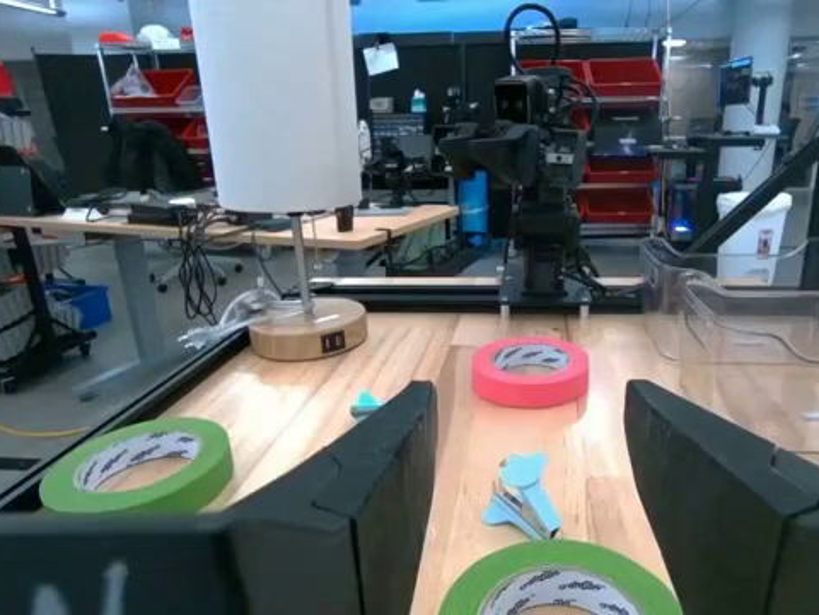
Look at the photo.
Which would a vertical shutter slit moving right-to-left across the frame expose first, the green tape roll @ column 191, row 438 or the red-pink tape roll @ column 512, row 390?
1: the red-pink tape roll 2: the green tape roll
1: the red-pink tape roll
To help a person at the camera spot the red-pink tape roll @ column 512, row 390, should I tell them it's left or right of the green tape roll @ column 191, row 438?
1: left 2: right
2: right
